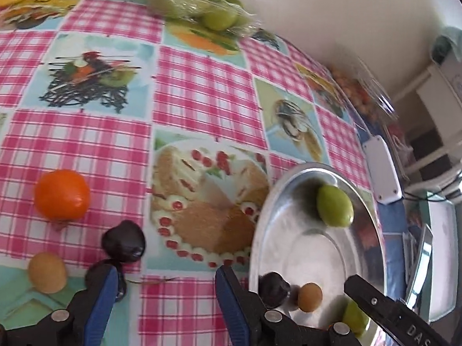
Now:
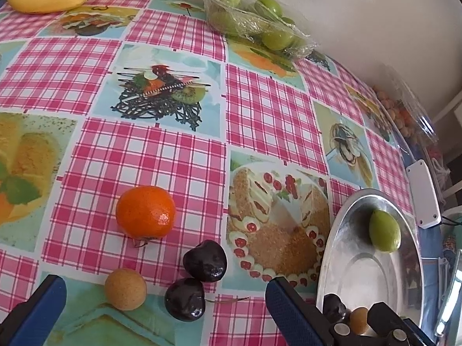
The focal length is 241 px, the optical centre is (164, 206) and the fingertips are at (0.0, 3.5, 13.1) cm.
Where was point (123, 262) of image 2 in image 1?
[47, 247]
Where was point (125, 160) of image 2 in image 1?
[49, 148]
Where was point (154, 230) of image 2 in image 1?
[67, 213]
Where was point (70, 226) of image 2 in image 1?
out of view
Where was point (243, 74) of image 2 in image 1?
[177, 55]
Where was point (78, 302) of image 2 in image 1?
[9, 288]
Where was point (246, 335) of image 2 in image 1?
[179, 316]
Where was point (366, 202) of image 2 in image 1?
[310, 176]
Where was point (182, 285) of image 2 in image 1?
[100, 267]
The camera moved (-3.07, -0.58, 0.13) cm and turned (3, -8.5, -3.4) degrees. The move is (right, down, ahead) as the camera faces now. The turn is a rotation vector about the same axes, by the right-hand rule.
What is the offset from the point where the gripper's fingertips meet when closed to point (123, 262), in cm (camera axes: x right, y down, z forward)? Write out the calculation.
Match in image 1: (47, 247)
Lens distortion: too large to triangulate
Estimated depth ~ 15.3 cm
Right of the camera ~ -2.7 cm
Down from the camera ~ 3.7 cm
Offset = (right, down, depth) - fingertips = (-2.7, 3.7, 15.3) - (0.0, 3.5, 13.1) = (-2.7, 0.2, 2.2) cm
Between the fingers? no
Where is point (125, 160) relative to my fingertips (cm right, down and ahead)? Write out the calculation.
Match in image 1: (49, 148)
Lens distortion: too large to triangulate
Estimated depth ~ 17.8 cm
Right of the camera = (x - centre x) * depth / focal length = (125 - 164) * 17.8 / 241 = -2.9 cm
Down from the camera = (y - centre y) * depth / focal length = (160 - 206) * 17.8 / 241 = -3.4 cm
Offset = (right, down, depth) - fingertips = (-2.9, -3.4, 17.8) - (0.0, 3.5, 13.1) = (-2.9, -6.9, 4.7) cm
Between the fingers? no
